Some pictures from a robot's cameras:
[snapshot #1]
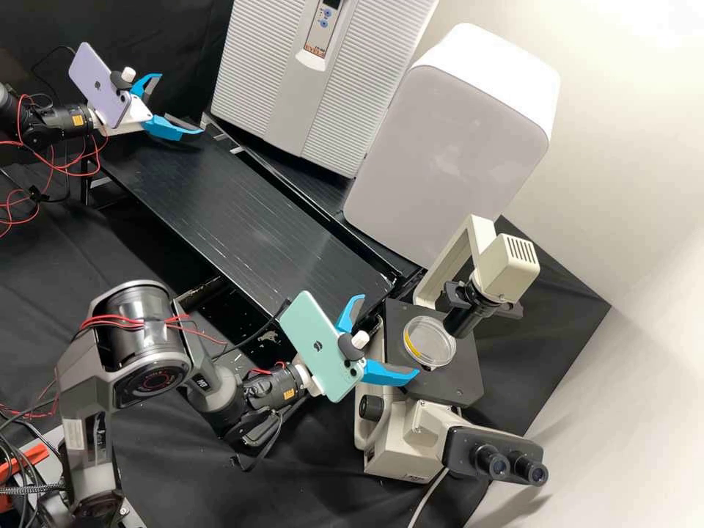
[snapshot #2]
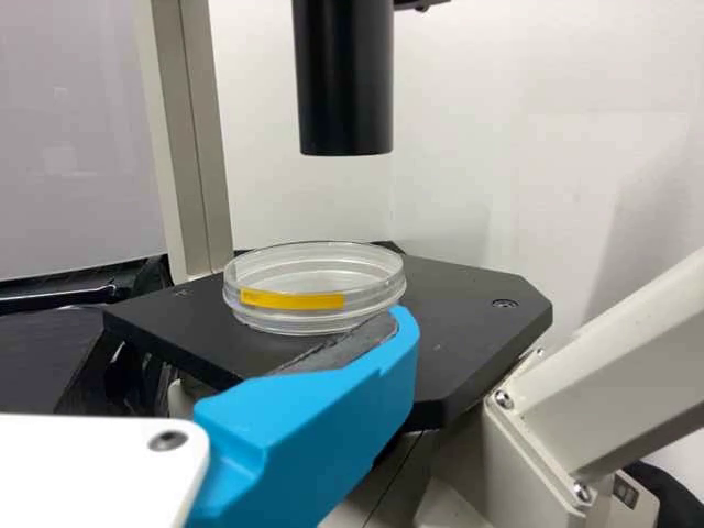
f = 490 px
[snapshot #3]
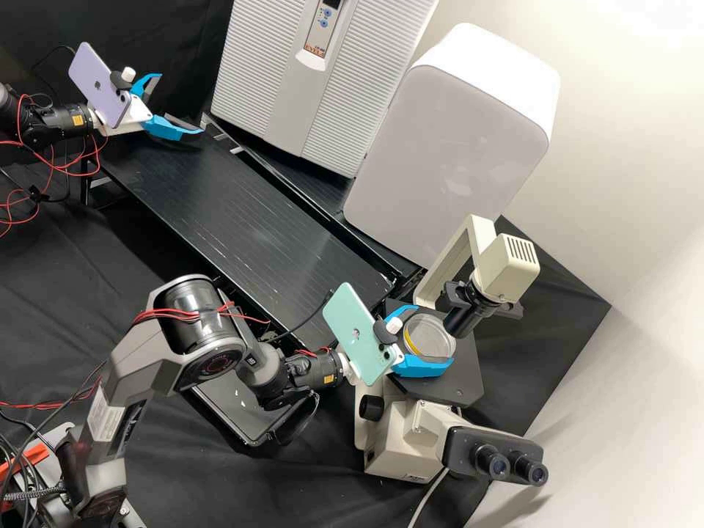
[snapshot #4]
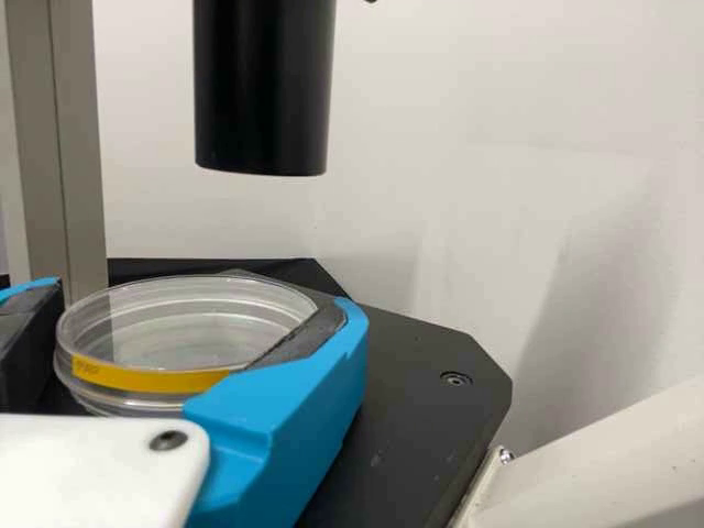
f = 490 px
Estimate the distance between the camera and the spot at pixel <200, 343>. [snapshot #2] 0.206 m
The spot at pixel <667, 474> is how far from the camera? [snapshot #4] 0.107 m
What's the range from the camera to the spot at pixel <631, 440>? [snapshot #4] 0.121 m
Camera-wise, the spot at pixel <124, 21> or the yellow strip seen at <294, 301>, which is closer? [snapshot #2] The yellow strip seen at <294, 301>
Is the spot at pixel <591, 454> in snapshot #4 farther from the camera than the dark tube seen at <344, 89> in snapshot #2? No
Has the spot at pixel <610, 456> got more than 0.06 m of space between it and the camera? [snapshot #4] Yes
